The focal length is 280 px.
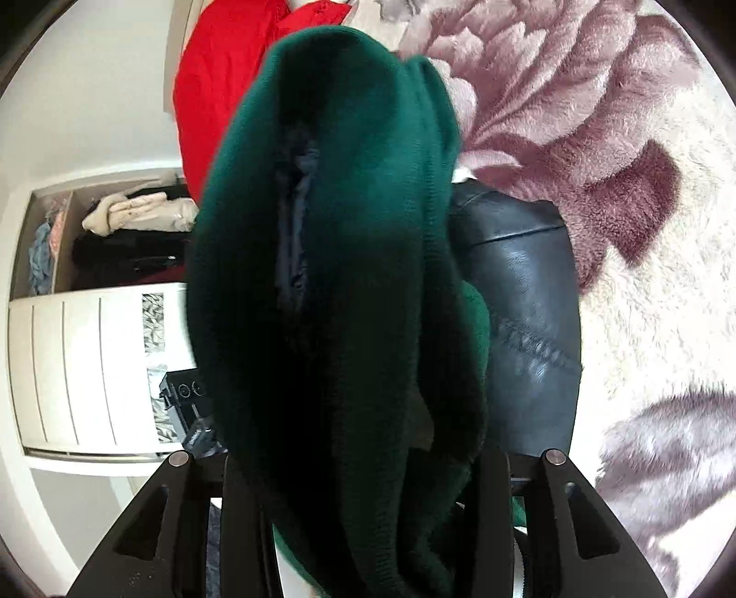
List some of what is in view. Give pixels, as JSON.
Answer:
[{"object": "red garment", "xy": [215, 92]}]

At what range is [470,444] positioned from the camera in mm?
70
